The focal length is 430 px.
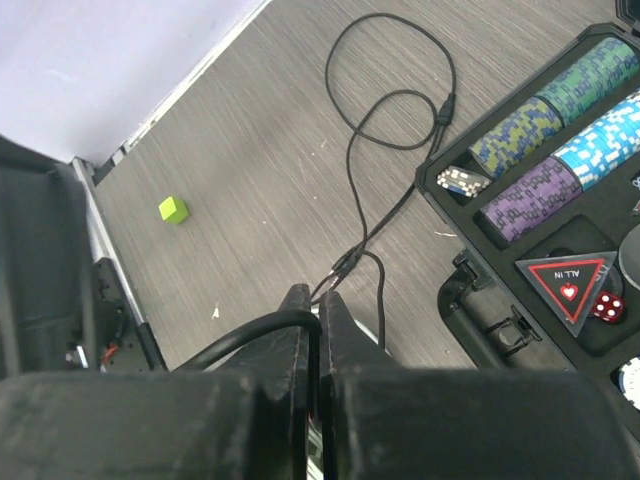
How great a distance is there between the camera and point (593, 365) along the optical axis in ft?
1.02

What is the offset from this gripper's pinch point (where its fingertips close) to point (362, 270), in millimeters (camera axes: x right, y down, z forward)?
(47, 13, 316)

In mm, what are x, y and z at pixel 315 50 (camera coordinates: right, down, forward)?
(-6, -244, 559)

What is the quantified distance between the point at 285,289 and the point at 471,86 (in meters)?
0.30

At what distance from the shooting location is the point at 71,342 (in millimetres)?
199

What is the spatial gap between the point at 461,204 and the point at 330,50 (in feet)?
0.95

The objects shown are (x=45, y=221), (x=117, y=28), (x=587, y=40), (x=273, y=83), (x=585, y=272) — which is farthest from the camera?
(x=117, y=28)

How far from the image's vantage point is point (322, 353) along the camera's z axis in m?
0.09

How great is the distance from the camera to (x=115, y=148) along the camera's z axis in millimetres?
770

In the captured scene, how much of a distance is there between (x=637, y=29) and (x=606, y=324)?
0.24m

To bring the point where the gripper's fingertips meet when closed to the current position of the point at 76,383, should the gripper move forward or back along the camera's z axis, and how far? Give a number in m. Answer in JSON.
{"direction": "back", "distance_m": 0.115}

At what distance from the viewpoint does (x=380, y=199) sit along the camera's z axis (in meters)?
0.47

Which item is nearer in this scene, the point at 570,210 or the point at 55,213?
the point at 55,213

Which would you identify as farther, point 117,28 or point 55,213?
point 117,28

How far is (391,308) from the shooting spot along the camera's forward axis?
0.44 m

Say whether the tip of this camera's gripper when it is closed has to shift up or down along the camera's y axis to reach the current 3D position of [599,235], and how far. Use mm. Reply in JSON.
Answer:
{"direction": "up", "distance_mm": 23}

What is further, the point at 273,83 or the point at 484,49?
the point at 273,83

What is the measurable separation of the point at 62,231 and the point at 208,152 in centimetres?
40.6

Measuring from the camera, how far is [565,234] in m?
0.34

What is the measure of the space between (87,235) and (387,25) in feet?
1.43

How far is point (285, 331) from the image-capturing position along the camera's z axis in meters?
0.10

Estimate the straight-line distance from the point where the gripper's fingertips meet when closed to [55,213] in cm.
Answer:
15.5

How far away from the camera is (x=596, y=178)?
1.089ft

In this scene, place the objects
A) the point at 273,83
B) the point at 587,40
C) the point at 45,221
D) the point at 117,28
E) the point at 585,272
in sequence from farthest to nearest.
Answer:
the point at 117,28 → the point at 273,83 → the point at 587,40 → the point at 585,272 → the point at 45,221

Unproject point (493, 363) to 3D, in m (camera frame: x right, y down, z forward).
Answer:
(0.149, 0.106, 0.366)

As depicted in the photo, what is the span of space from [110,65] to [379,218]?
1.596ft

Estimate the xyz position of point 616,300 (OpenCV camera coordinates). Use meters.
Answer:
(0.218, 0.045, 0.312)
